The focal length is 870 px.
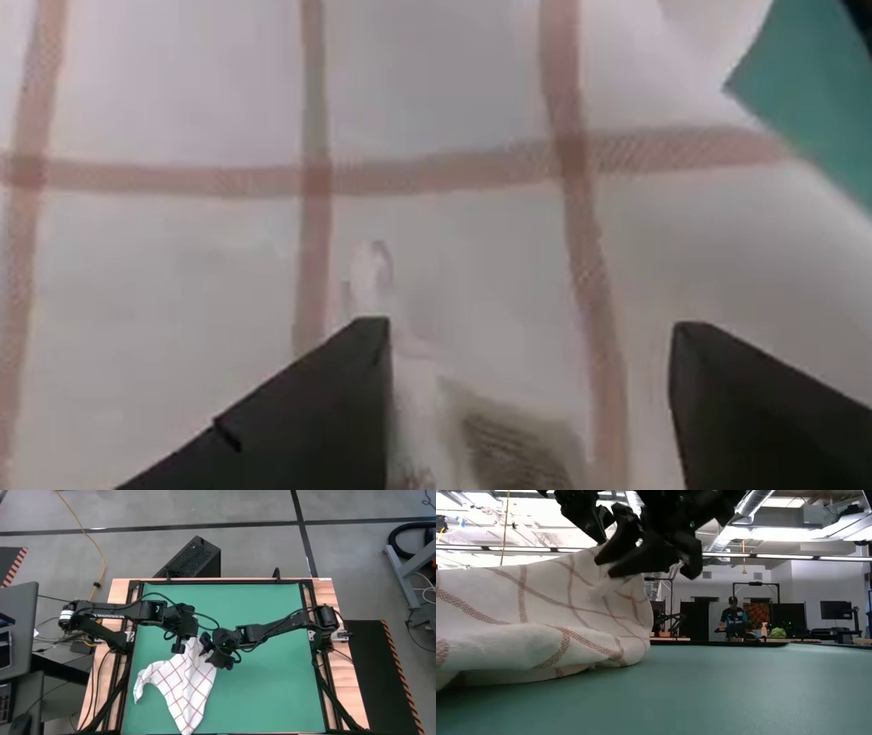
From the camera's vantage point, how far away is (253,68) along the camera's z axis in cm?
20.5

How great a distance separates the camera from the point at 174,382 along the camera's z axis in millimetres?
181

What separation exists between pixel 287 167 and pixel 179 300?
0.038 meters

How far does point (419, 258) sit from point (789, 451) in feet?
0.406

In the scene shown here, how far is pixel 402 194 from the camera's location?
19.7cm

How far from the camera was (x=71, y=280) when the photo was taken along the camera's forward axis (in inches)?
7.15

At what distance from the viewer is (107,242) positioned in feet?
0.611

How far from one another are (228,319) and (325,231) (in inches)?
1.13

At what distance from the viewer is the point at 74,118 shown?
7.52 inches

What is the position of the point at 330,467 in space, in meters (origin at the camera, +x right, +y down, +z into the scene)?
(-0.009, 0.019, 0.074)

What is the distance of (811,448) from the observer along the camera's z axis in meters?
0.072

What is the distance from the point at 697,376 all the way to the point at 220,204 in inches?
5.05

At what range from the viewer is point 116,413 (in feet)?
0.576

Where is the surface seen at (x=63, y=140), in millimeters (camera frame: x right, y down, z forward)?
(-81, -23, 189)

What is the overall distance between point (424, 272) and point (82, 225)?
74 millimetres

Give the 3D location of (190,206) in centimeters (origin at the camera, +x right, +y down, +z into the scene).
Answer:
(-5.4, -0.8, 19.3)

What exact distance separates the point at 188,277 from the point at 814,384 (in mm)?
137

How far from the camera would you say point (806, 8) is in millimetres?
387
